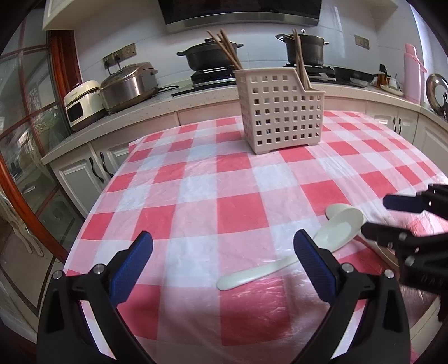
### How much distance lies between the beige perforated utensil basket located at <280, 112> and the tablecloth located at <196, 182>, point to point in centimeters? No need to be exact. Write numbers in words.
Eighteen centimetres.

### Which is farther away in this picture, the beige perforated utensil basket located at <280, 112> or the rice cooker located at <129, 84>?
The rice cooker.

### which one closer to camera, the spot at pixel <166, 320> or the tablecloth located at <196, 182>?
The spot at pixel <166, 320>.

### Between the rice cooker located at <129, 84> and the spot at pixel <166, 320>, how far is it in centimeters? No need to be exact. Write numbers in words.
Eighty-two centimetres.

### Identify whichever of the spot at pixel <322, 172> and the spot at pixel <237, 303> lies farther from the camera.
The spot at pixel <322, 172>.

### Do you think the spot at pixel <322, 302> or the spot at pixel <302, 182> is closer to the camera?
The spot at pixel <322, 302>.

